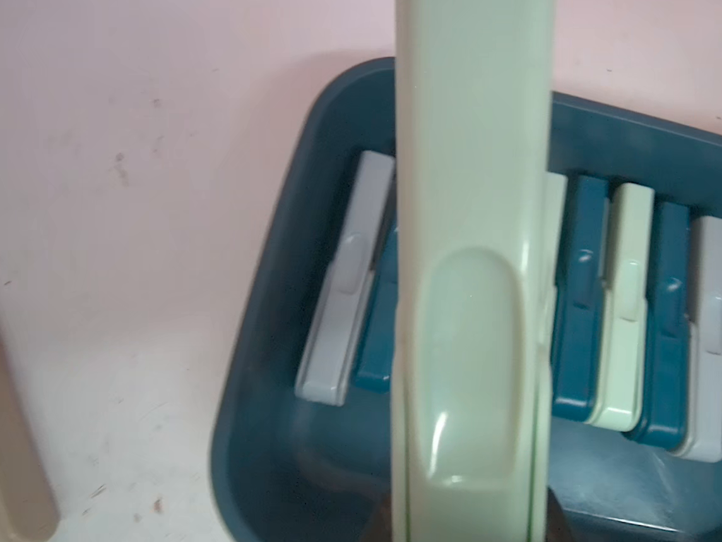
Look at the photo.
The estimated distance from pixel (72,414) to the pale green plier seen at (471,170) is 305 millimetres.
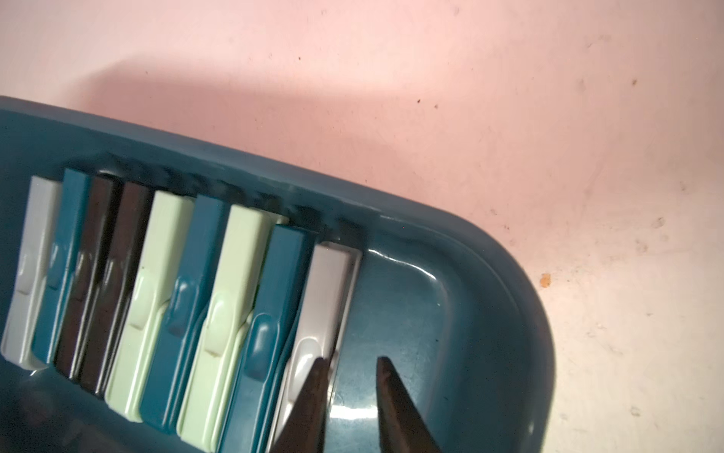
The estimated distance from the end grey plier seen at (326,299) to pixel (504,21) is 194 millimetres.
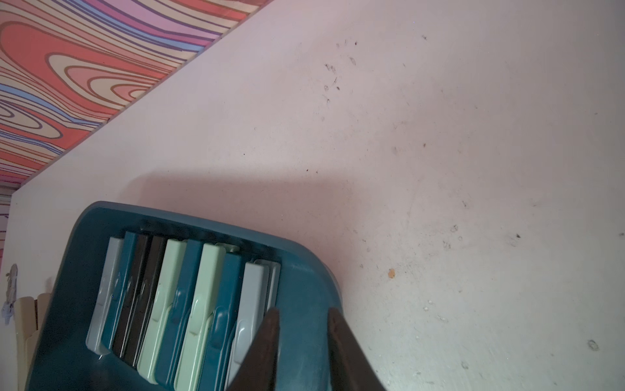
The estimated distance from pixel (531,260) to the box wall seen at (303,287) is 186 millimetres.
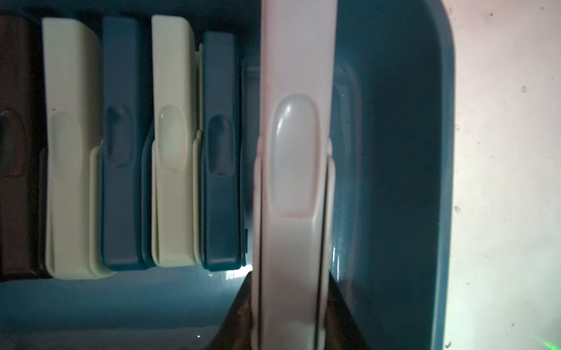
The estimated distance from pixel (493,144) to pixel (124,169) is 295 millimetres.
